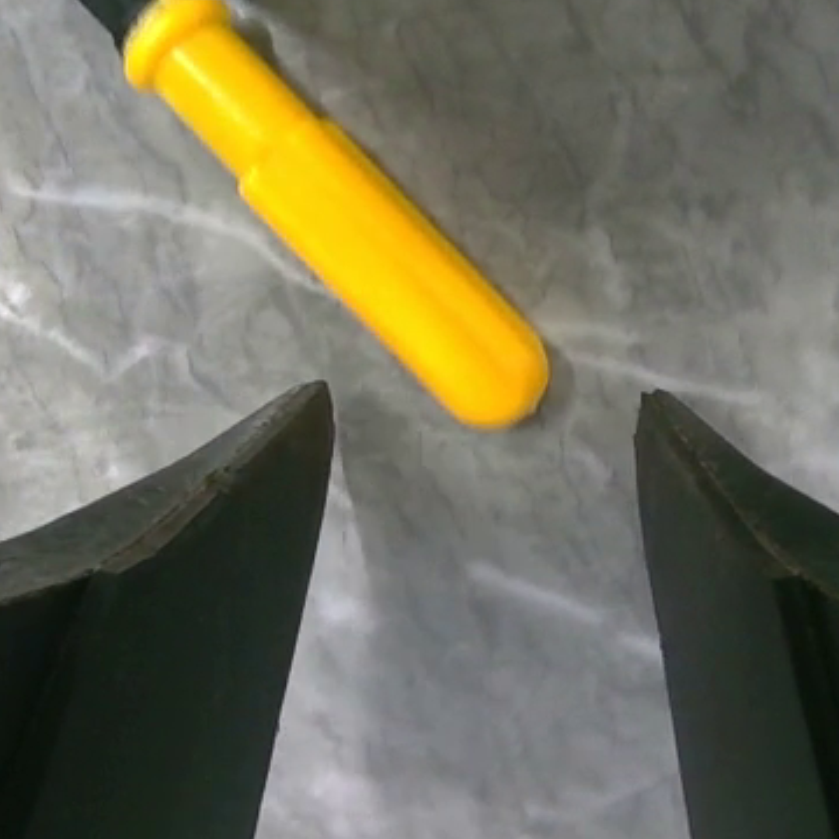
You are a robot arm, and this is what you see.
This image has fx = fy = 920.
Prompt: Forward distance along the tool axis, fingertips to the yellow screwdriver?
Response: 0.6 inches.

Prompt: Tell me the sideways distance I'd have to cover to line up with the yellow screwdriver.
Response: Left by 0.9 inches.

